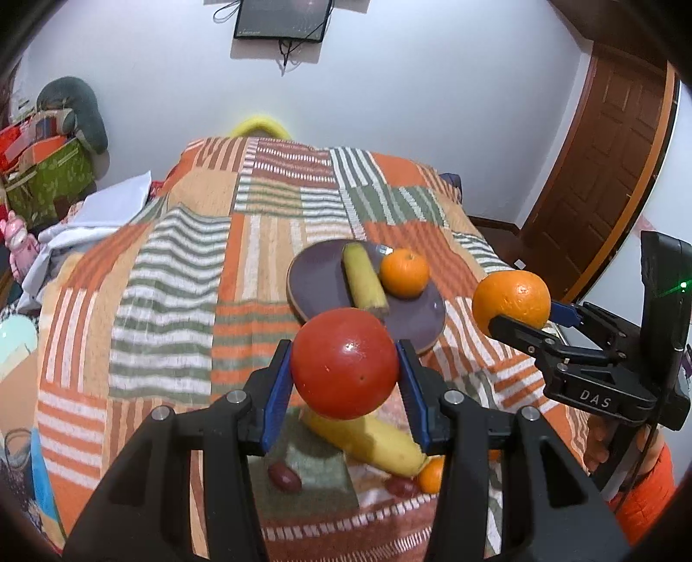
Input: For my lab report, what is the width of the tomato at (344, 362)? Measure in centimeters.
Output: 4.3
Input: Which is the far one, the patchwork striped blanket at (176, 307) or the long yellow fruit at (373, 442)?
Output: patchwork striped blanket
Input: How much distance separates the camera from the tomato at (344, 362)? Measure in centimeters.
Output: 9.5
